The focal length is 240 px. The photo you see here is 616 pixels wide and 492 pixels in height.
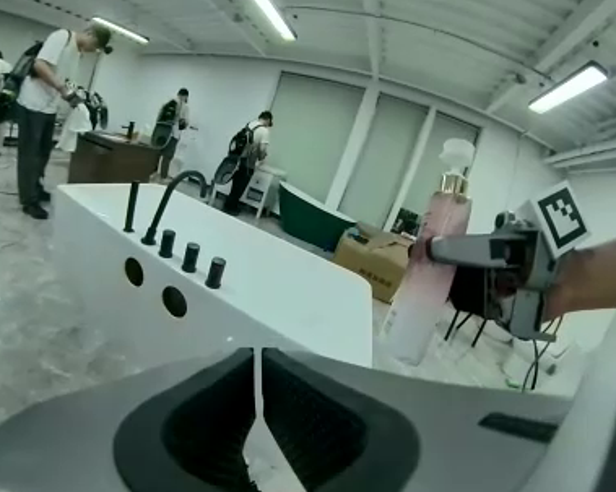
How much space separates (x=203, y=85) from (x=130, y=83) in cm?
227.5

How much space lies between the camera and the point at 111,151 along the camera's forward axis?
146.6 cm

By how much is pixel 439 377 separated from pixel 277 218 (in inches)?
125.31

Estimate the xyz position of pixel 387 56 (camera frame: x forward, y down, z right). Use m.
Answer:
(3.032, -2.706, 1.287)

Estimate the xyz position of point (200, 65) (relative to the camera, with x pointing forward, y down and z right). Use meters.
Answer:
(3.984, -3.771, -2.063)

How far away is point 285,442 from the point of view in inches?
3.54

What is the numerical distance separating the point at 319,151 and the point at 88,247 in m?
3.812

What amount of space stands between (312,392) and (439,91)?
4467 mm

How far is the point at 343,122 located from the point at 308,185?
122.6 cm

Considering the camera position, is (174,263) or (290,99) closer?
(174,263)

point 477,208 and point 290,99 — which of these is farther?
point 290,99

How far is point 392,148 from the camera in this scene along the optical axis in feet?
12.502

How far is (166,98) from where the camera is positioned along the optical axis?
4.203 metres

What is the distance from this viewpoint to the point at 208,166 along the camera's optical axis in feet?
14.200

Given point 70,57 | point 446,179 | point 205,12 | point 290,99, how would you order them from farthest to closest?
1. point 290,99
2. point 205,12
3. point 70,57
4. point 446,179

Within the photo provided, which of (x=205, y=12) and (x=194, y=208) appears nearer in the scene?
(x=194, y=208)

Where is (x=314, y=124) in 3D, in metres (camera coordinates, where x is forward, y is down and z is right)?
(3.947, -2.069, 0.169)

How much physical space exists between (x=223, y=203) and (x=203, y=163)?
1275 millimetres

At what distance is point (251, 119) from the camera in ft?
13.236

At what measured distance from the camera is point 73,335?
0.752 meters

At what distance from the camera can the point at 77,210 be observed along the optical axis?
2.437 feet

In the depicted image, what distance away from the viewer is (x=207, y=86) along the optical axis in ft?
13.266

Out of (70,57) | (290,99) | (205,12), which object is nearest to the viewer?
(70,57)
